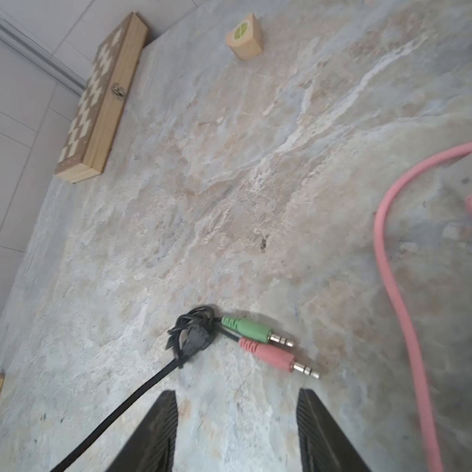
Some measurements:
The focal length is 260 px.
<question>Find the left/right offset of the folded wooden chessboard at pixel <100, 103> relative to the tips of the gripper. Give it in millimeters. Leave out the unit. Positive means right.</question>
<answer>-189</answer>
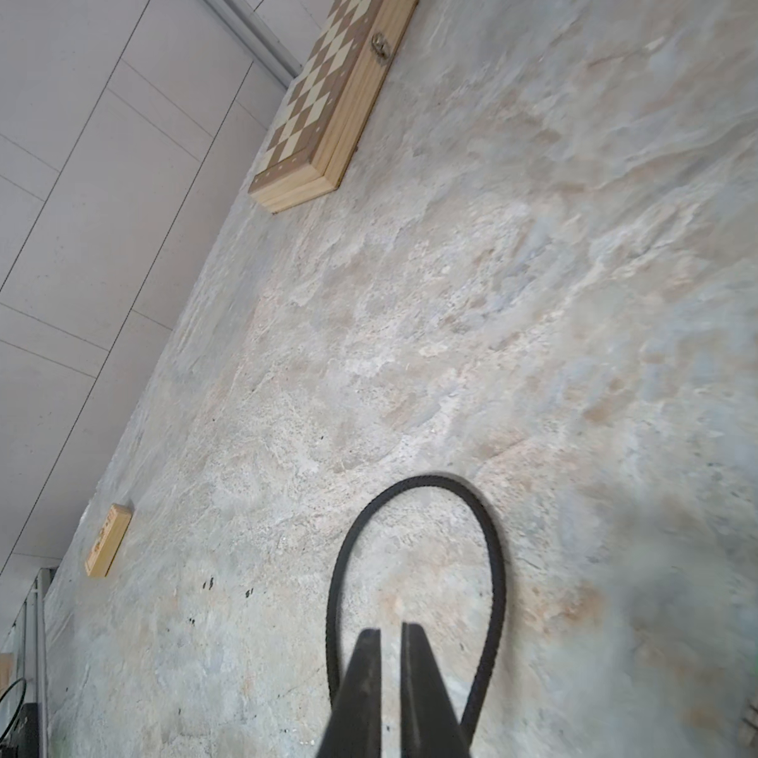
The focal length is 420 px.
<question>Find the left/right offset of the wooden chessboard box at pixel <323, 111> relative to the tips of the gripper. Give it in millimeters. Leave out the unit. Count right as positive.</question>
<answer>-50</answer>
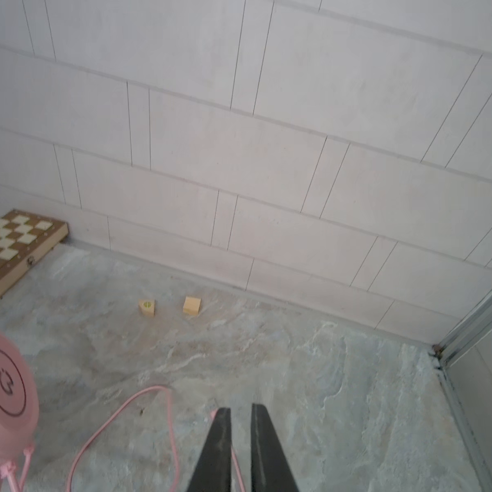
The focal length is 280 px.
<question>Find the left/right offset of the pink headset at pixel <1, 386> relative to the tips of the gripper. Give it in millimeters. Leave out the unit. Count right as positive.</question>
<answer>-158</answer>
